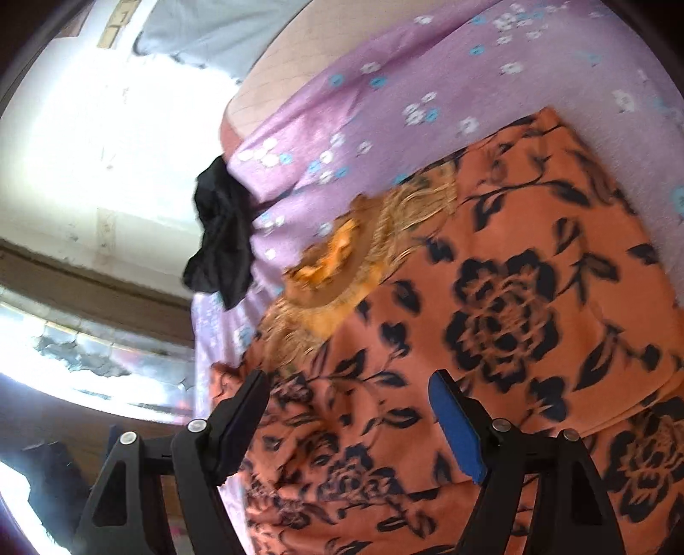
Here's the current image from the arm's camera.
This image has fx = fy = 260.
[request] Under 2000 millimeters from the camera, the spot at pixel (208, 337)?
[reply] yep
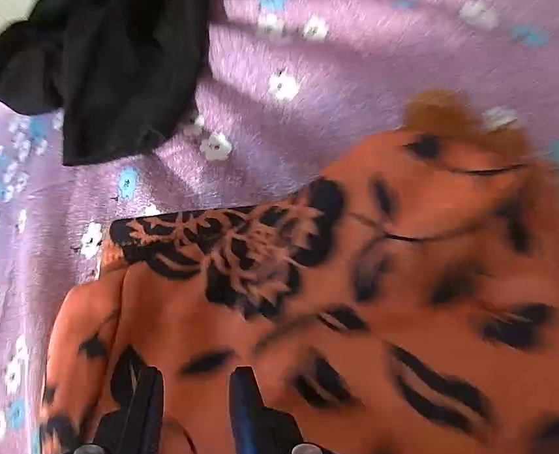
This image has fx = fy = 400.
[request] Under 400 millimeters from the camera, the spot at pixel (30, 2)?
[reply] nope
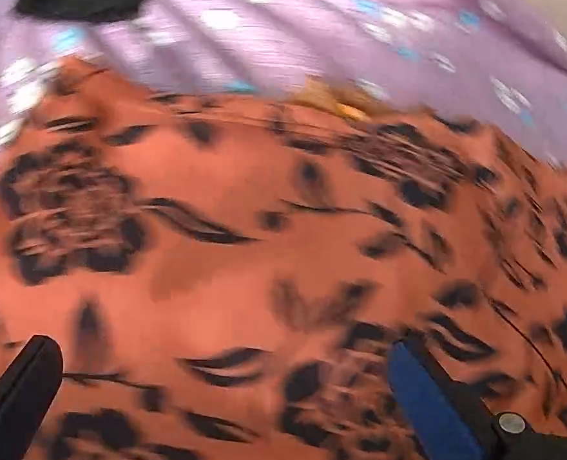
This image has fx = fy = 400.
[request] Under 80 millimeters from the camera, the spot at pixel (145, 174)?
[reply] nope
